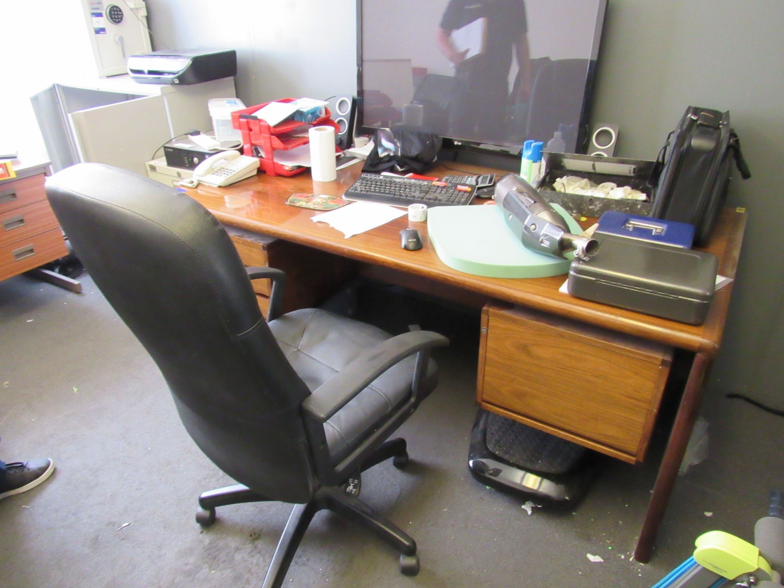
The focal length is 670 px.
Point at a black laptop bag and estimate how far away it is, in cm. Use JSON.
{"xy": [698, 170], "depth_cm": 175.1}
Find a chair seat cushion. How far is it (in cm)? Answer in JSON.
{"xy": [332, 355], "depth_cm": 189.6}
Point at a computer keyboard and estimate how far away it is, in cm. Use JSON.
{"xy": [408, 190], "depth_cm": 221.6}
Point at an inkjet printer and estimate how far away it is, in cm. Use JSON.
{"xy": [182, 66], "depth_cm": 277.5}
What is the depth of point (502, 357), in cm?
182.1
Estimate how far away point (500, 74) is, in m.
2.243
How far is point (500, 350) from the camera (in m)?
1.814
